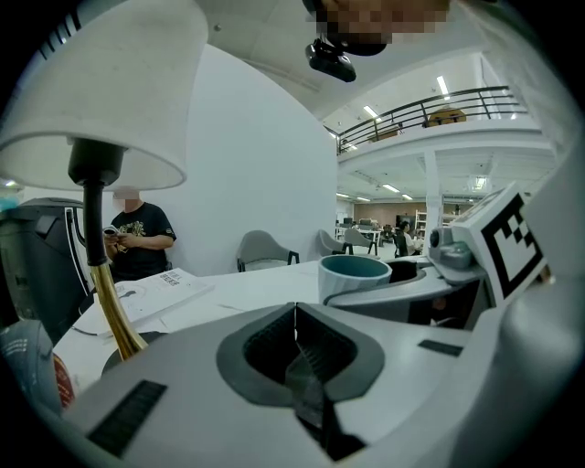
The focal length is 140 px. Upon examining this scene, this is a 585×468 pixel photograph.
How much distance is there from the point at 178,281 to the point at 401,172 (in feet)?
14.498

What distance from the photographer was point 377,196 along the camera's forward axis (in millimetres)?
5219

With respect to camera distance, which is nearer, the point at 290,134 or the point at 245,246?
the point at 245,246

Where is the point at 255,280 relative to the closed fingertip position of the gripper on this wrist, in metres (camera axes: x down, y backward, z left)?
(0.109, -0.323, 0.124)

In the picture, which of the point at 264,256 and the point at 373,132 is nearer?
the point at 264,256

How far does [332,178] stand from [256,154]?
0.993 meters

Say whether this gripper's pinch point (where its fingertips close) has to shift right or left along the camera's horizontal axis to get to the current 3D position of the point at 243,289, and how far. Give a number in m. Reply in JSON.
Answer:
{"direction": "left", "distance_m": 0.141}

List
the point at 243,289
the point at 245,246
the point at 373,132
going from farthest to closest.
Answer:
the point at 373,132, the point at 245,246, the point at 243,289

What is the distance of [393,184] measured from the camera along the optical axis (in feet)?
12.735

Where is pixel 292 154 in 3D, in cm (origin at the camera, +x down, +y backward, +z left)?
(-81.4, -135.0, -1.2)

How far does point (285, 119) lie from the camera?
1.255 metres

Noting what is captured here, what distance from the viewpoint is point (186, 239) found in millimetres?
950

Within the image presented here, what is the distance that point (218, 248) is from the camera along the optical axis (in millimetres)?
1090

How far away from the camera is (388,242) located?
521.3 cm

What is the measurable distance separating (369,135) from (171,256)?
517.5 cm

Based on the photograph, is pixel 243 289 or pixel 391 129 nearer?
pixel 243 289

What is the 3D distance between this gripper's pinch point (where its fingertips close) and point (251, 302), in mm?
255

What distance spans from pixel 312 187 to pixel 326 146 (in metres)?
0.625

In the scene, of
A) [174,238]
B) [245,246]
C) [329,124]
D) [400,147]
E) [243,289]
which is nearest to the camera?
[243,289]

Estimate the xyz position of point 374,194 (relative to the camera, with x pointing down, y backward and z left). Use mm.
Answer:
(-1545, -5200, -3509)

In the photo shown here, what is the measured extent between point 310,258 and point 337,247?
365 mm

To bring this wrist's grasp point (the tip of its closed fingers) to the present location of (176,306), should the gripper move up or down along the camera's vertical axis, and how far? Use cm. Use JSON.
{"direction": "down", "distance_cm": 10.6}

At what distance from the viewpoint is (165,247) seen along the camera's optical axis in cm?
74.5

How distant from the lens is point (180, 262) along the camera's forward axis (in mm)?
929

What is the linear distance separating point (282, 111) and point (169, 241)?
162.4 centimetres

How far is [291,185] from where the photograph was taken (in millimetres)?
1388

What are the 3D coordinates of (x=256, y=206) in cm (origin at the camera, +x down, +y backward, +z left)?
(-22.6, -122.8, 31.4)
